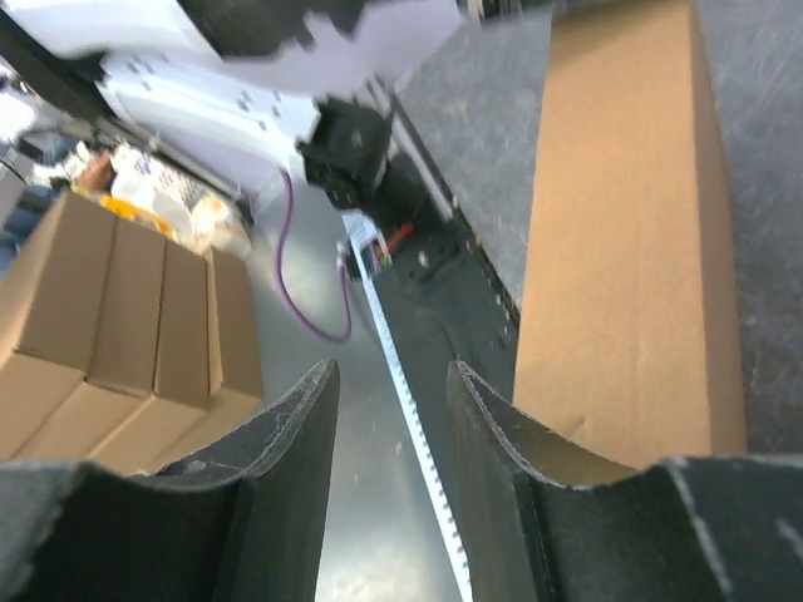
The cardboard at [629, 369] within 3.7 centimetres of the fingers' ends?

no

